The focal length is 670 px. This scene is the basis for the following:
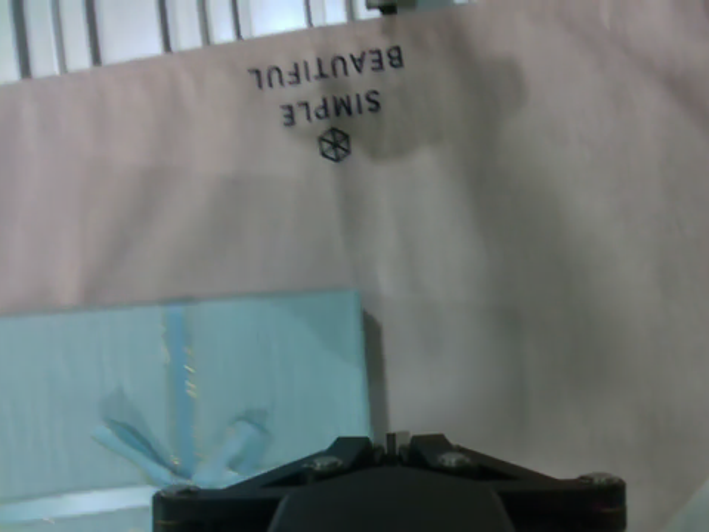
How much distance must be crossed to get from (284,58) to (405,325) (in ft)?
0.52

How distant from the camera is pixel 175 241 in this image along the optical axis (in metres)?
0.37

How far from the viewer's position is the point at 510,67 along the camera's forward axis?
353mm

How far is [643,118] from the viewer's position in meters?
0.35

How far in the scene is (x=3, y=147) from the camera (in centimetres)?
37.4

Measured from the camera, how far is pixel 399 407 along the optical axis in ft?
1.18

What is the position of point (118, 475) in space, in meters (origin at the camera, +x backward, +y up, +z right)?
(-0.270, -0.082, -0.092)

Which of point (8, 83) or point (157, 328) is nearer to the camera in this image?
point (157, 328)

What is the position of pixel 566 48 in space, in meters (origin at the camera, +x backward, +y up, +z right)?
(-0.351, 0.117, 0.113)

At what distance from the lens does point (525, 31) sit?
0.35m

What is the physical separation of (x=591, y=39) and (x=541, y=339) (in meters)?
0.16

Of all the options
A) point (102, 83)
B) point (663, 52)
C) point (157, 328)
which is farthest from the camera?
point (102, 83)

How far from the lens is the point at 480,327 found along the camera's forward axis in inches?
13.97

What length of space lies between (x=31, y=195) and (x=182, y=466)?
186 millimetres

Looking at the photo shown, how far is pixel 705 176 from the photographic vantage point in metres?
0.34

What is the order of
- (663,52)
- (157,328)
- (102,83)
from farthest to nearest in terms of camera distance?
(102,83), (663,52), (157,328)

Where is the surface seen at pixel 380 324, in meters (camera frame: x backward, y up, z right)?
(-0.359, -0.031, 0.014)

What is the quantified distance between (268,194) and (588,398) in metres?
0.20

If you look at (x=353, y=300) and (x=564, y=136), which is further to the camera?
(x=564, y=136)

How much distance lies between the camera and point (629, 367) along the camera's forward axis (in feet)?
1.14

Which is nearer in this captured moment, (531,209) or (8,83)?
(531,209)

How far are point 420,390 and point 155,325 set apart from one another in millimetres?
148

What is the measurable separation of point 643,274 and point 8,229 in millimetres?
341
